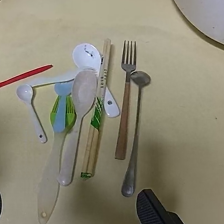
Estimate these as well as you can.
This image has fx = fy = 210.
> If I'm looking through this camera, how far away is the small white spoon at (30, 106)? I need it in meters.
0.274 meters
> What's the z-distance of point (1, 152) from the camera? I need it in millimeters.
234 millimeters
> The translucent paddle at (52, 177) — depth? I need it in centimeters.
22.1 centimeters
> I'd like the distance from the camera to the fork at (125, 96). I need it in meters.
0.293 meters
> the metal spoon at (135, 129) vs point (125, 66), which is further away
point (125, 66)
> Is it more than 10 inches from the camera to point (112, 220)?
no
